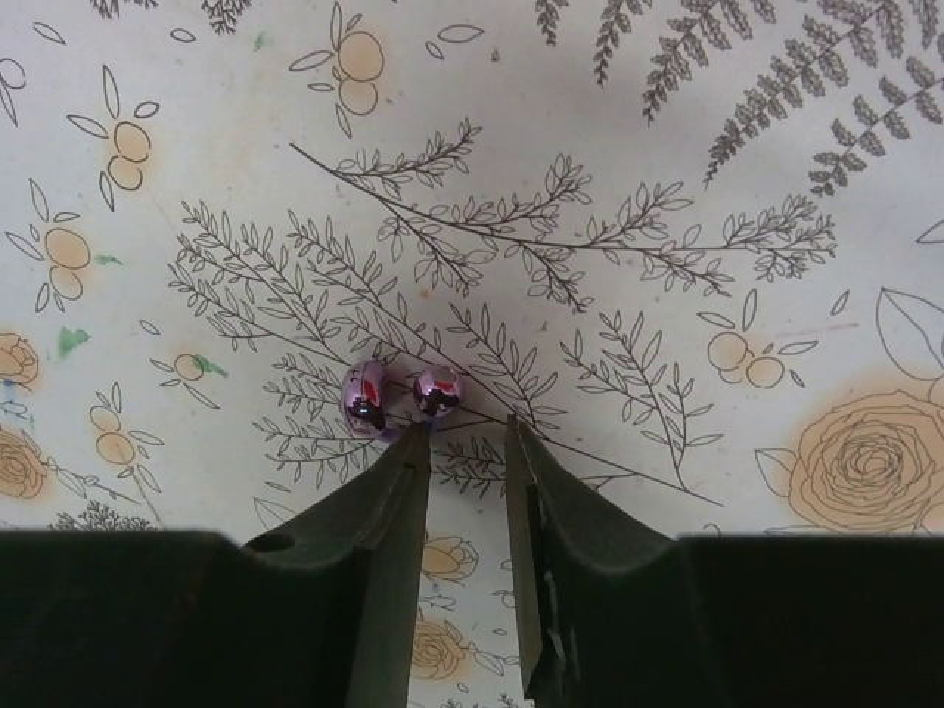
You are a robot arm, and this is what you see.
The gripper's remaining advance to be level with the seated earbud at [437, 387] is 0.6 centimeters.
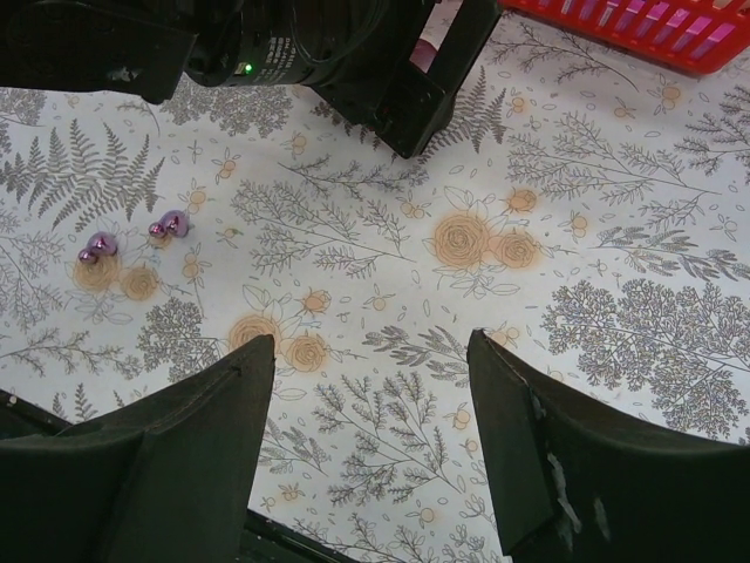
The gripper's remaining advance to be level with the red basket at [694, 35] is 25.9 centimeters.
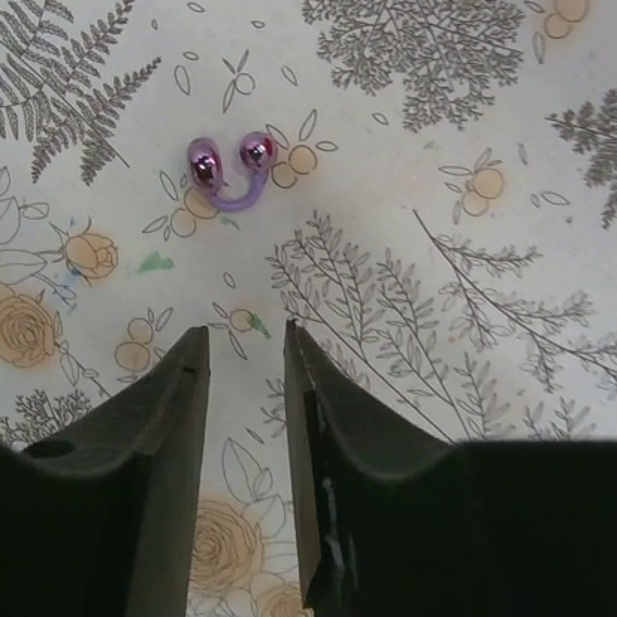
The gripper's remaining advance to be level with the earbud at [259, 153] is 6.8 centimeters.
